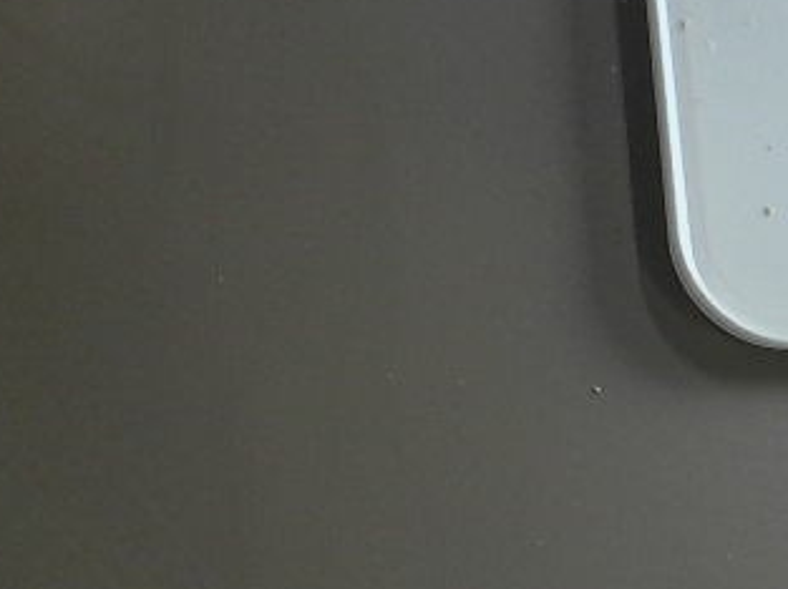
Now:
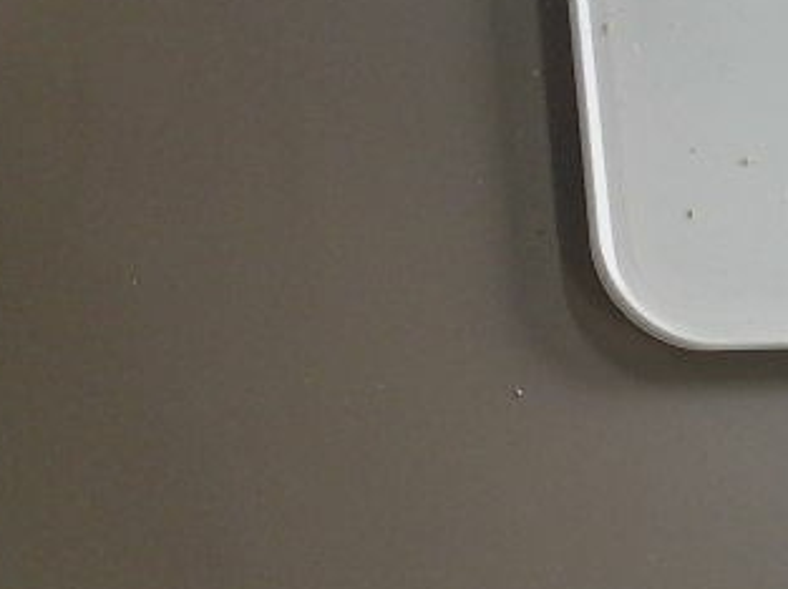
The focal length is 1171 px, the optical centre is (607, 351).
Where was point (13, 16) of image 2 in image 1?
[103, 13]
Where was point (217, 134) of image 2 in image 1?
[302, 131]
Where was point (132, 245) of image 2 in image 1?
[220, 240]
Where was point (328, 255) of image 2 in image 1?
[411, 251]
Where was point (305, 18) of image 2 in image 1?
[387, 15]
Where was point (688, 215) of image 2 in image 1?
[765, 212]
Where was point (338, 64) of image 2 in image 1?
[420, 61]
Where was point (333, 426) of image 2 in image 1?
[417, 421]
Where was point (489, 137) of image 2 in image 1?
[568, 134]
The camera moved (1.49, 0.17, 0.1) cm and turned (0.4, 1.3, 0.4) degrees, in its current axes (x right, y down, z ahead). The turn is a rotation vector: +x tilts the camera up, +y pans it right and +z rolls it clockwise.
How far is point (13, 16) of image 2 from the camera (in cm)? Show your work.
Match in image 1: (103, 13)
Lens distortion: small
Without the rotation = (103, 13) rotated by (-0.4, -1.3, -0.4) degrees = (70, 22)
Disparity in x = 70 - 13 = 57 px
Pixels from centre = 70 - 607 = -537 px
Depth = (focal length * move right - pixels from centre * move ahead) / disparity = (1171 * 1.49 - (-537) * 0.1) / 57 = (1744.79 - (-53.7)) / 57 = 1798.49 / 57 = 31.6 cm
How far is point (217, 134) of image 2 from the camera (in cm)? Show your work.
Match in image 1: (302, 131)
Lens distortion: small
Without the rotation = (302, 131) rotated by (-0.4, -1.3, -0.4) degrees = (272, 140)
Disparity in x = 272 - 217 = 55 px
Pixels from centre = 272 - 607 = -335 px
Depth = (focal length * move right - pixels from centre * move ahead) / disparity = (1171 * 1.49 - (-335) * 0.1) / 55 = (1744.79 - (-33.5)) / 55 = 1778.29 / 55 = 32.3 cm
